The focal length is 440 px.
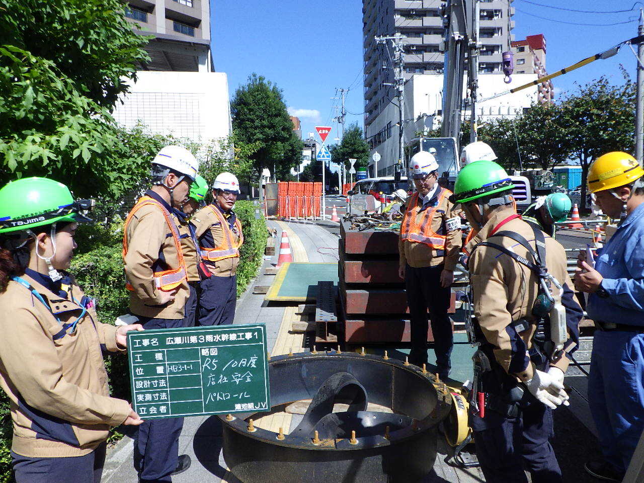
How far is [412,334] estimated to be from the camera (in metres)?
4.55

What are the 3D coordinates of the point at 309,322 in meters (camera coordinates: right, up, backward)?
(-0.16, -1.06, -5.74)

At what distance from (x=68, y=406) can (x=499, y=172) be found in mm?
2226

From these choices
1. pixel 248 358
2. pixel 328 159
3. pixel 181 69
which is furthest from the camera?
pixel 181 69

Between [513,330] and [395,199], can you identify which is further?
[395,199]

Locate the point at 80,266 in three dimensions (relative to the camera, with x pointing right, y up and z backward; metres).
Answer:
(-1.94, -0.20, -3.52)

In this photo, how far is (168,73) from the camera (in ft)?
57.8

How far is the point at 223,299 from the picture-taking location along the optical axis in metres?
4.49

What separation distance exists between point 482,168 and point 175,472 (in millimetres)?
2793

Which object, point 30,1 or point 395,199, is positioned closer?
point 30,1

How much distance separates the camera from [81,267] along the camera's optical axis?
353 cm

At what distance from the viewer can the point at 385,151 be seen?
191ft

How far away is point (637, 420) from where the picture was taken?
2484 millimetres

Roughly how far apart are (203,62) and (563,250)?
25033 millimetres

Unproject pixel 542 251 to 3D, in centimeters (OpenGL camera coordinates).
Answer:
(109, -5, -217)

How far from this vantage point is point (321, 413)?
133 inches

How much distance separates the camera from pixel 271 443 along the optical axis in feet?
8.25

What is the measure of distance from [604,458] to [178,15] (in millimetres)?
45675

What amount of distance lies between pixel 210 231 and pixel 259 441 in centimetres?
248

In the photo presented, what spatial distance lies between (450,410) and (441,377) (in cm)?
149

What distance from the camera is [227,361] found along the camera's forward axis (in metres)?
2.02

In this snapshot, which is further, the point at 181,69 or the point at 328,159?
the point at 181,69

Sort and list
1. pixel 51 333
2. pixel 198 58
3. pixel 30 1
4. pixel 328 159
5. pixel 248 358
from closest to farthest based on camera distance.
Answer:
pixel 51 333
pixel 248 358
pixel 30 1
pixel 328 159
pixel 198 58
